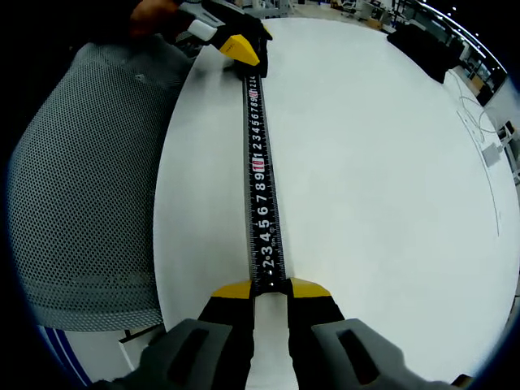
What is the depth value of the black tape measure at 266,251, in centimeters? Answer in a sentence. Measured from the camera, the black tape measure at 266,251 is 11.9 cm away.
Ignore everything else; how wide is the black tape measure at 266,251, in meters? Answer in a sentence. Edge to edge, the black tape measure at 266,251 spans 0.022 m.
